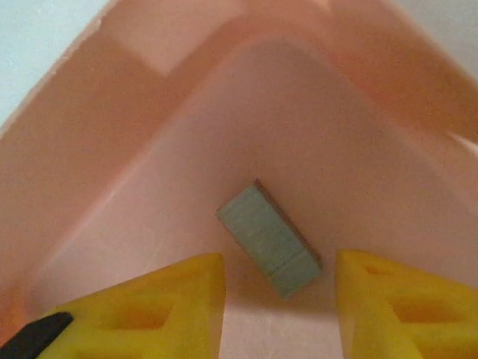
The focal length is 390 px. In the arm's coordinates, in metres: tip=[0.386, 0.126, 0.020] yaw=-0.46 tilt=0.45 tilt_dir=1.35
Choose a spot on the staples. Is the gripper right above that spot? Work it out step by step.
Staples: pixel (269, 240)
Where the gripper would land: (279, 266)
Gap right in the picture ~ -0.002 m
Gap up in the picture ~ 0.007 m
Picture right, in the arm's axes = (cos(yaw), sin(yaw)) = (cos(-0.46), sin(-0.46)) = (0.896, -0.444)
Picture up, in the arm's axes = (-sin(yaw), cos(yaw)) = (0.444, 0.896)
Move = gap right * picture right + gap up * picture up = -0.002 * (0.896, -0.444) + 0.007 * (0.444, 0.896) = (0.001, 0.007) m
Target = tip + move = (0.386, 0.126) + (0.001, 0.007) = (0.387, 0.133) m
Length of the move = sqrt(0.001**2 + 0.007**2) = 0.007 m
Lined up (within 0.02 m)? 0.007 < 0.02, so yes
